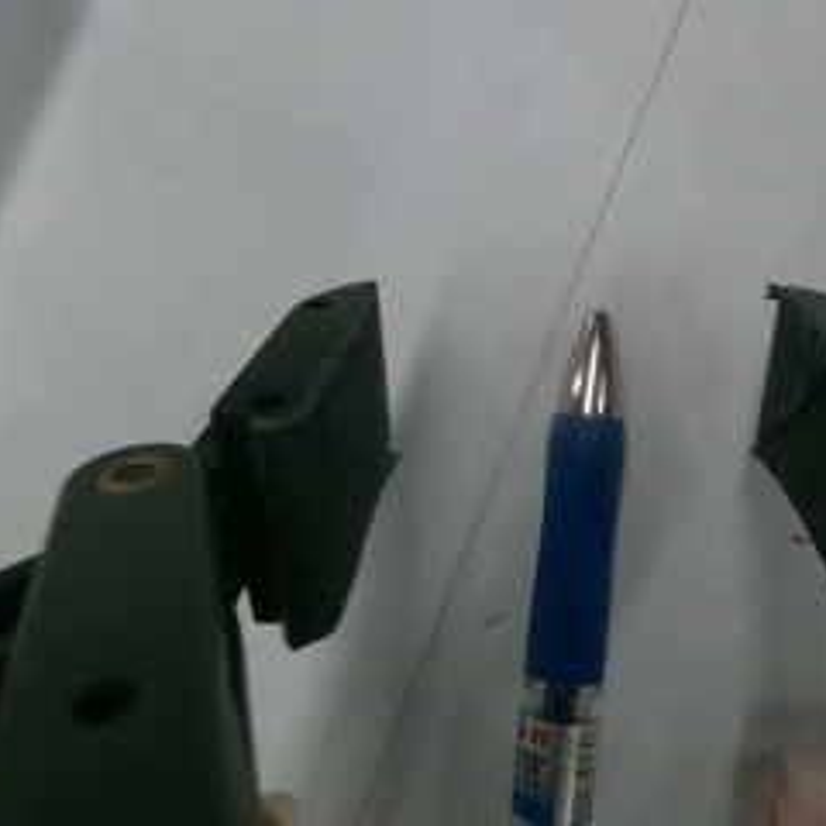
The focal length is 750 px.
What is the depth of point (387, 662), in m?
0.116
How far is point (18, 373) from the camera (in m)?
0.121
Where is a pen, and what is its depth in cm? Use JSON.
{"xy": [559, 717], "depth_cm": 10.5}
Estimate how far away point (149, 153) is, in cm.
12.5
